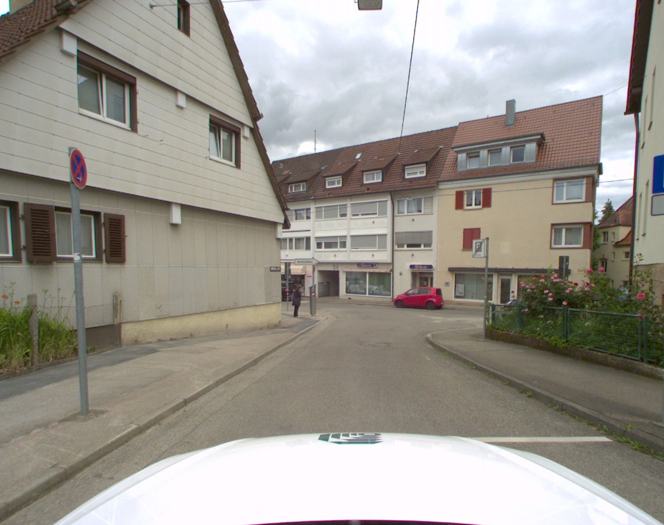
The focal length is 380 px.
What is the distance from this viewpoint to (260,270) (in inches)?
509

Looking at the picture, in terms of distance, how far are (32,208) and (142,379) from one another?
3.87m

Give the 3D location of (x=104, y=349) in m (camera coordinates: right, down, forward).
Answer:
(-4.79, 1.84, 8.13)

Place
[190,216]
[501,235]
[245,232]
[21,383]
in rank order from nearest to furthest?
[21,383]
[190,216]
[245,232]
[501,235]

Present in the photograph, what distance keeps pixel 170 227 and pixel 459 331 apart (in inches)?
455

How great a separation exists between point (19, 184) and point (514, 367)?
31.8ft

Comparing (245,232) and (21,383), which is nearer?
(21,383)

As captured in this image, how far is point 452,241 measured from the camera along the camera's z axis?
28.9 m

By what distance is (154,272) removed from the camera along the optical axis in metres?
9.31

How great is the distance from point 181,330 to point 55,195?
415cm

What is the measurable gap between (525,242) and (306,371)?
23605mm

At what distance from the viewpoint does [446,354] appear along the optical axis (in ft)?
30.9

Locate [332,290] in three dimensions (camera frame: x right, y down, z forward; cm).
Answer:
(10, 288, 3847)

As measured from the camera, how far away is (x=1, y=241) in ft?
24.0

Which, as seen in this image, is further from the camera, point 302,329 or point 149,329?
point 302,329

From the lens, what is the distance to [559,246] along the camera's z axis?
81.6 ft

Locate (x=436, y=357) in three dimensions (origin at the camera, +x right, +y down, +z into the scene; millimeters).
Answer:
(2512, 2249, 8900)

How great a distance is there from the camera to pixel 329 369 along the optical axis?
23.8 feet

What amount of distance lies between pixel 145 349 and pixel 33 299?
89.9 inches

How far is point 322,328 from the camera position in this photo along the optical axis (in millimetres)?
15639

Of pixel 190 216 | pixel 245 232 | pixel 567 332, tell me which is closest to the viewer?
pixel 567 332

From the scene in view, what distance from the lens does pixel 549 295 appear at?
8830 millimetres

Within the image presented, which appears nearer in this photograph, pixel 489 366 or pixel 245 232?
pixel 489 366
